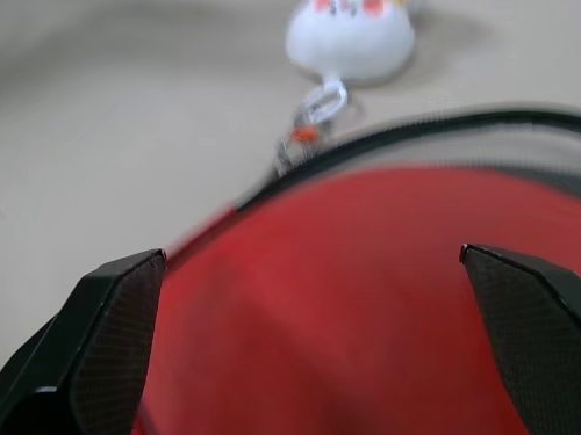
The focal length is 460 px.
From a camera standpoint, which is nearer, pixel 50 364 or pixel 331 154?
pixel 50 364

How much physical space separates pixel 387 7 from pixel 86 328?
7.67 inches

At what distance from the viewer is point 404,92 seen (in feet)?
0.659

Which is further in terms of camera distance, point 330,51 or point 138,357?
point 330,51

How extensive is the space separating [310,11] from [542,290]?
17.9 centimetres

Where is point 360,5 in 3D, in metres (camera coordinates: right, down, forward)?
(0.031, -0.094, 0.205)

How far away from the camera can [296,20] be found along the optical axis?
220 mm

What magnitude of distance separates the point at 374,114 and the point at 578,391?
14.4cm

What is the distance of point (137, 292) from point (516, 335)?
0.068 m

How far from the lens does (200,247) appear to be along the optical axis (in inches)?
4.63

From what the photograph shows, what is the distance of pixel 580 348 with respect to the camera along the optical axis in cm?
6.8

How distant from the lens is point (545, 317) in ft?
0.248

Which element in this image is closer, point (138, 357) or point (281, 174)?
point (138, 357)

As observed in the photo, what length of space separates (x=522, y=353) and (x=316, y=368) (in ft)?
0.118

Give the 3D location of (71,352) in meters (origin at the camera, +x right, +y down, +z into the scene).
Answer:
(-0.030, 0.018, 0.060)

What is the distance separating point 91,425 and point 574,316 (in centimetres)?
7.2

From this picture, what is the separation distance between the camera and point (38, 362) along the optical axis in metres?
0.058

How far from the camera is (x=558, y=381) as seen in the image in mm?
72

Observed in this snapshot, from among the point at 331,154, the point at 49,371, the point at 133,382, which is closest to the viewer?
the point at 49,371

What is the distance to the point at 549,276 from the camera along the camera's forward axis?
77 mm

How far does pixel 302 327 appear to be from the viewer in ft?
0.305

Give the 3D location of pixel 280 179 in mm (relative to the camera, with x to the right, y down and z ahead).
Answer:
(-4, -14, 165)

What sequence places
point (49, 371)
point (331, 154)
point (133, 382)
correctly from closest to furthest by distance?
point (49, 371) < point (133, 382) < point (331, 154)
